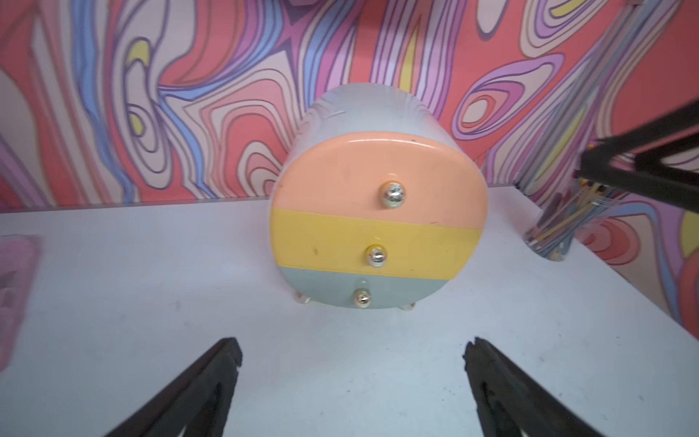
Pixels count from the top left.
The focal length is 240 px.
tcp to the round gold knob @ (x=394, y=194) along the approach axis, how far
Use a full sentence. The remaining forward travel before the fingers are even with the round gold knob @ (x=394, y=194) is 11.2 centimetres.
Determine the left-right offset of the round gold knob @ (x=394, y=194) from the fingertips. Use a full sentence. Taken left-right from the claw, the round gold knob @ (x=394, y=194) is located 3.3 centimetres right.
